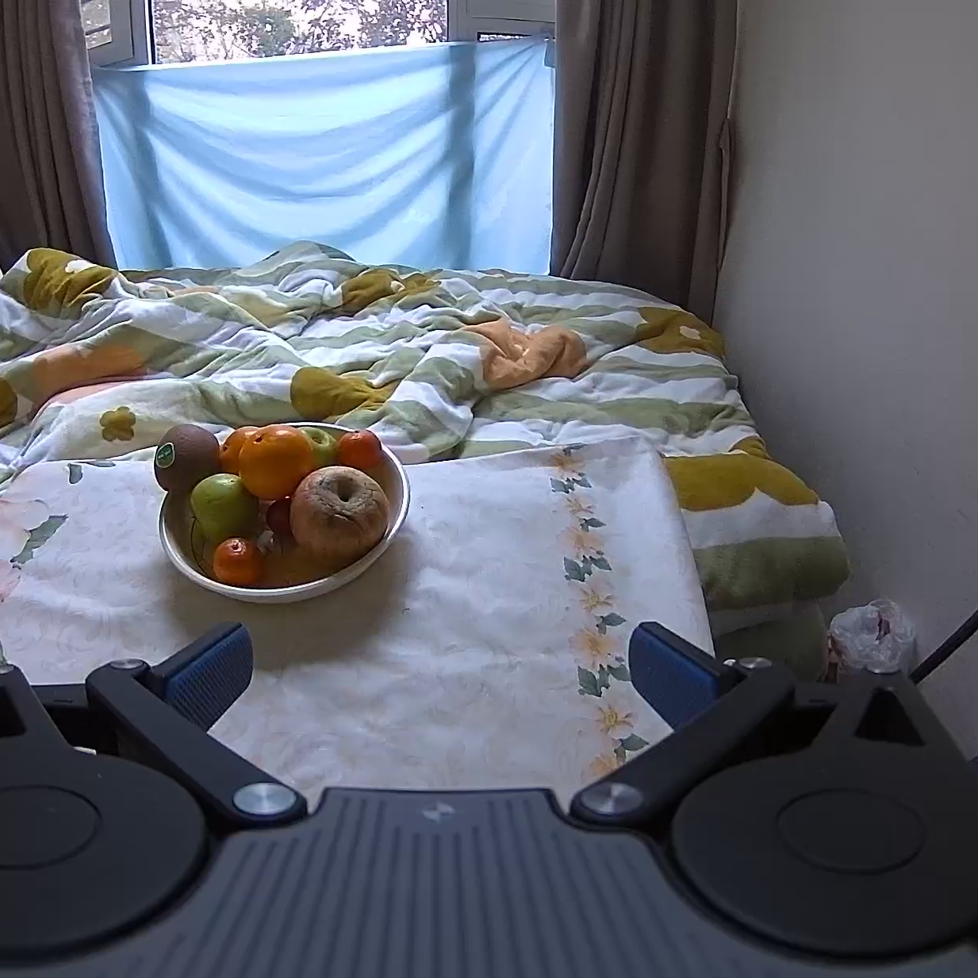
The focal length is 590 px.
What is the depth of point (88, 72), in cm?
104.4
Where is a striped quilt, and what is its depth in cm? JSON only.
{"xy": [78, 363], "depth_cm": 93.1}
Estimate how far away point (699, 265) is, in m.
1.29
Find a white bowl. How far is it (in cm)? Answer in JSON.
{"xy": [174, 513], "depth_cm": 43.3}
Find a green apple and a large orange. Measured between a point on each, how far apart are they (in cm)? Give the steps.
Green apple: pixel (223, 506), depth ≈ 41.2 cm
Large orange: pixel (276, 456), depth ≈ 40.5 cm
Offset across the image ≈ 5.6 cm
Depth offset = 41.2 - 40.5 = 0.7 cm
Distance = √(offset across the image² + depth offset²) = √(5.6² + 0.7²) = 5.6 cm
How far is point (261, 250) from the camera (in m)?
1.55
